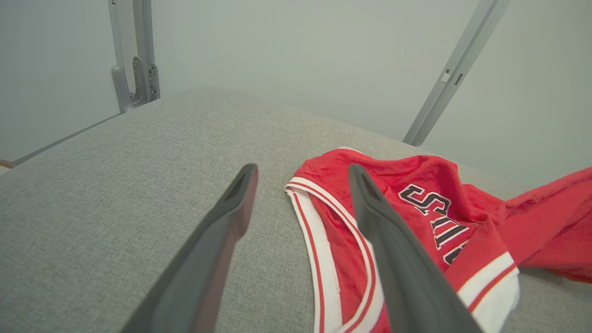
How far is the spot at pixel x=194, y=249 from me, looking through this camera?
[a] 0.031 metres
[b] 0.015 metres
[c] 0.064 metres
c
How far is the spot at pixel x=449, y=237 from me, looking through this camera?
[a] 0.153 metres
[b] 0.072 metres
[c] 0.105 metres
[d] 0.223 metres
d
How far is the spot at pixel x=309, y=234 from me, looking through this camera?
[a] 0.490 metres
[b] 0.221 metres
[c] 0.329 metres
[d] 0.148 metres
b
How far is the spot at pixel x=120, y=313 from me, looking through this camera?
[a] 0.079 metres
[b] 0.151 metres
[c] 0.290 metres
b
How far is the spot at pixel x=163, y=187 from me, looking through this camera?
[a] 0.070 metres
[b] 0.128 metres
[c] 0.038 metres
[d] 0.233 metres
d
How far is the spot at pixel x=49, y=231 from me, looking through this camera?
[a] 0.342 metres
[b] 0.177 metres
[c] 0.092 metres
b
